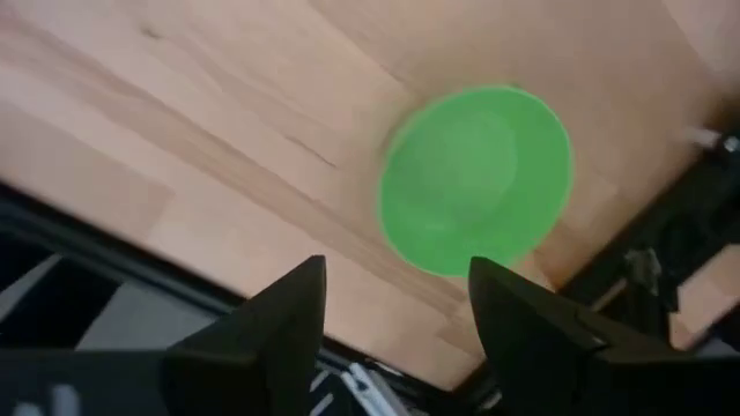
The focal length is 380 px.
Which one is less deep in the scene, point (377, 91) or point (689, 172)?
The nearer one is point (377, 91).
How far is the bowl seen at (476, 179) from where the picture was taken?
Maybe 25.7 cm.
Compared with point (302, 342), is point (549, 165) closer to the camera?
no
i need the depth for point (655, 306)
Its depth is about 27.8 cm.
How far apart, point to point, are the bowl seen at (476, 179) and point (377, 91)?
Just about 9.0 cm.
If I'm looking through this camera, how far away is point (239, 212)?
Maybe 25.3 cm.
For this image, determine the depth of point (90, 35).
20.4 cm from the camera.
Between point (90, 35) and point (655, 306), what's the distance?
The distance is about 41.0 cm.
